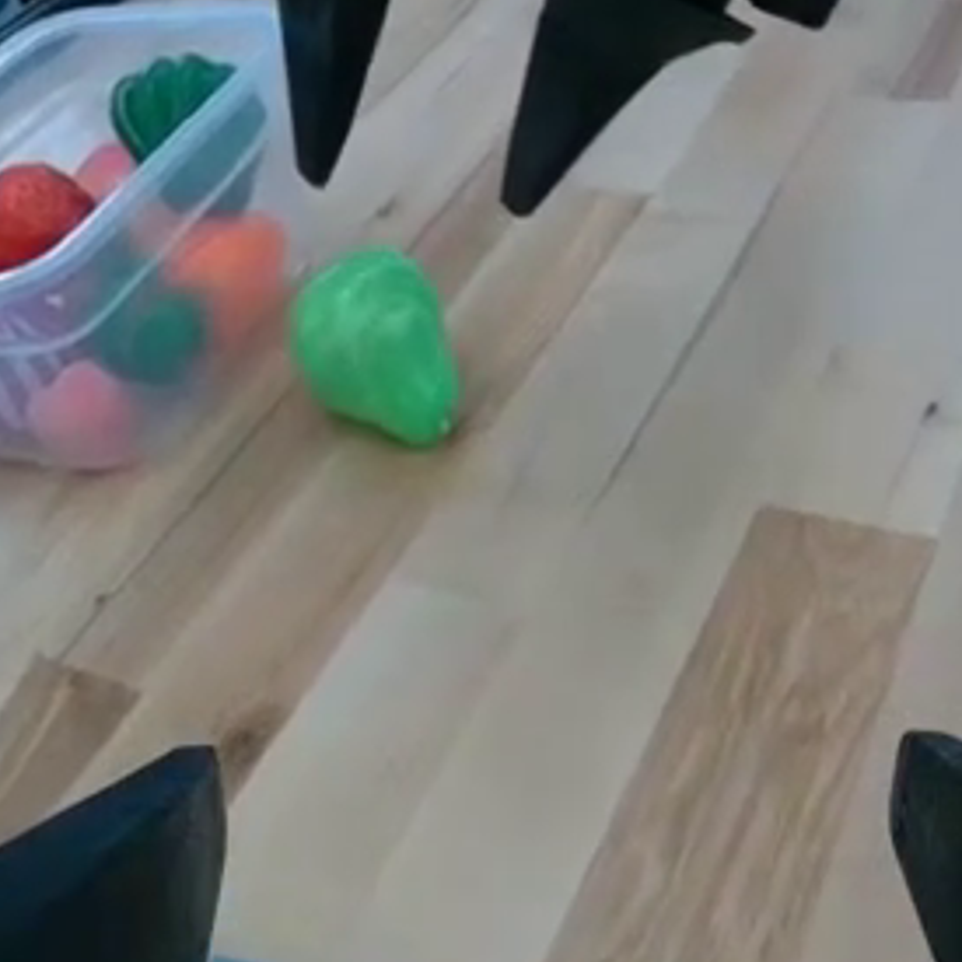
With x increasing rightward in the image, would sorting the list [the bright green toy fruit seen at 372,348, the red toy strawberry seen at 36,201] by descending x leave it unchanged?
yes

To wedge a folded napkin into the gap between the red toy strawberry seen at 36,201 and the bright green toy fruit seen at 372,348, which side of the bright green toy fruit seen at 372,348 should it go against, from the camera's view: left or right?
left

